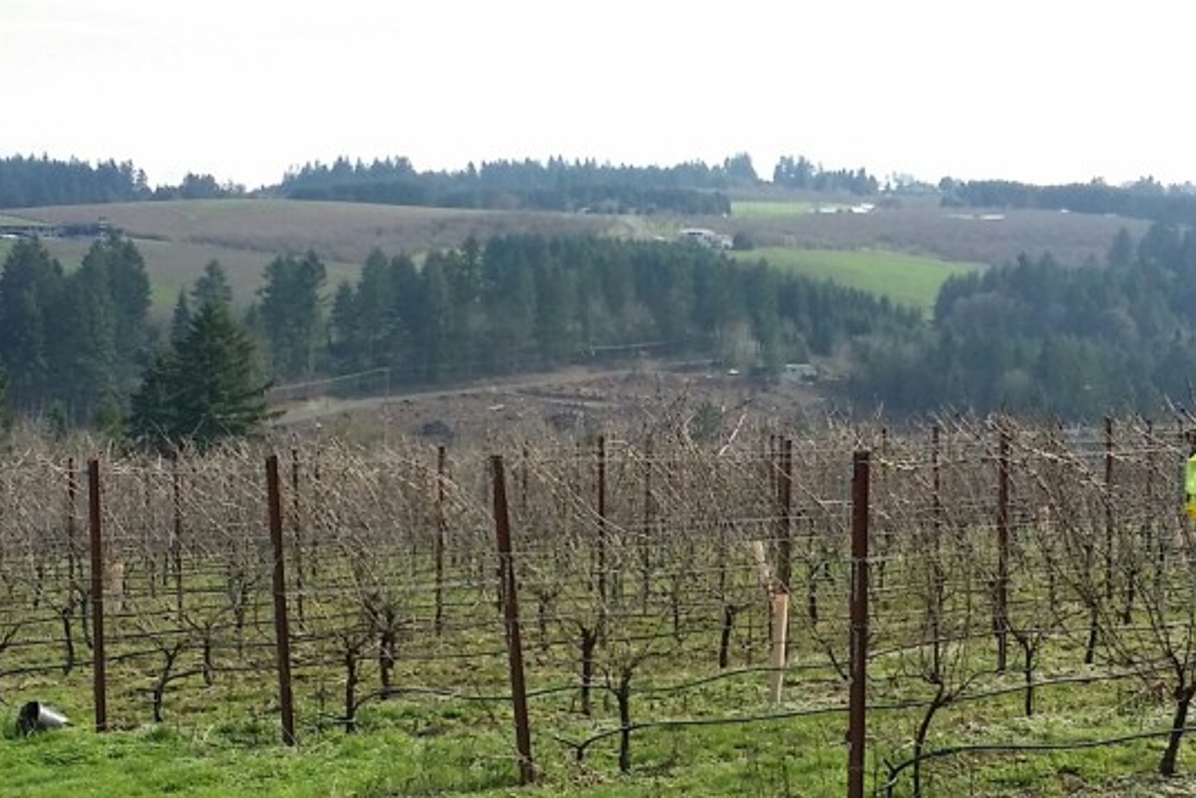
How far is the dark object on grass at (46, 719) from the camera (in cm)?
960.9
